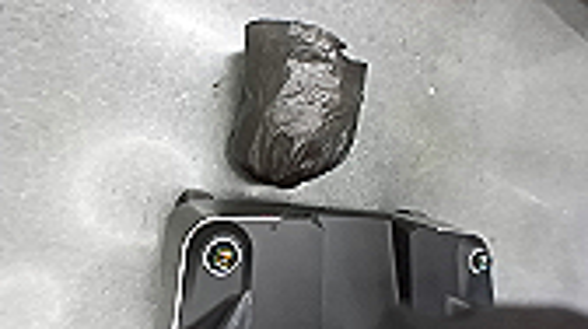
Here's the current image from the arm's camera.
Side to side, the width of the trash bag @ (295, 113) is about 25.1 centimetres.
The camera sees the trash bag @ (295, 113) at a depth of 62.1 centimetres.
